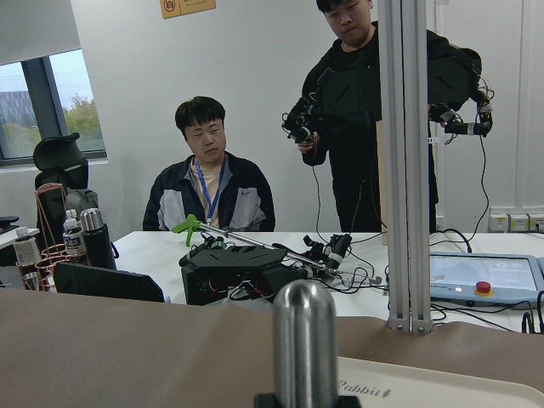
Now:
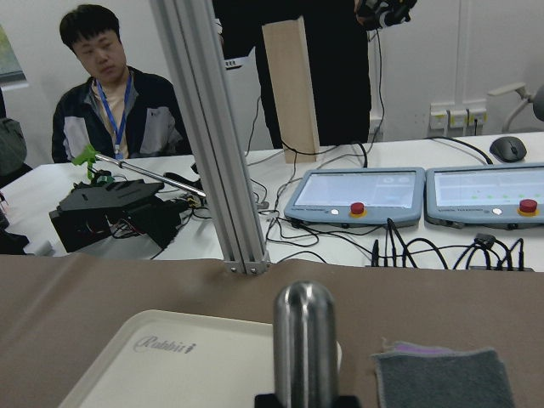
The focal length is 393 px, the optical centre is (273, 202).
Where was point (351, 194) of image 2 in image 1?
[467, 275]
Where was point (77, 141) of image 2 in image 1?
[173, 212]
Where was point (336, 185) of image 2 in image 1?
[449, 266]
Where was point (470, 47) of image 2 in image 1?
[528, 157]
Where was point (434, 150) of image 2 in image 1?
[531, 242]
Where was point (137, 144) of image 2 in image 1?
[228, 219]
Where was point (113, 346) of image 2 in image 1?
hidden
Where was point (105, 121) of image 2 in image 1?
[201, 195]
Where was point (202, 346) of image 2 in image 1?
[398, 392]
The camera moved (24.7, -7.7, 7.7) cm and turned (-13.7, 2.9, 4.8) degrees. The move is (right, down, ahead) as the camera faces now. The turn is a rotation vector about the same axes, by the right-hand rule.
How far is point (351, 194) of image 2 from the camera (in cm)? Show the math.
Same point in image 1: (467, 275)
Lens distortion: small
With the camera's turn undone = (467, 275) rotated by (13.7, -2.9, -4.8) degrees = (442, 165)
Parallax in x = 442 - 351 = 91 px
Pixels from centre = 442 - 273 = 169 px
Depth = (focal length * move right - pixels from centre * move ahead) / parallax = (393 * 24.7 - 169 * 7.7) / 91 = (9707.1 - 1301.3) / 91 = 8405.8 / 91 = 92.4 cm
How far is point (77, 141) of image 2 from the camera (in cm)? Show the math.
Same point in image 1: (173, 212)
Lens distortion: small
With the camera's turn undone = (173, 212) rotated by (13.7, -2.9, -4.8) degrees = (146, 126)
Parallax in x = 146 - 77 = 69 px
Pixels from centre = 146 - 273 = -127 px
Depth = (focal length * move right - pixels from centre * move ahead) / parallax = (393 * 24.7 - (-127) * 7.7) / 69 = (9707.1 - (-977.9)) / 69 = 10685 / 69 = 154.9 cm
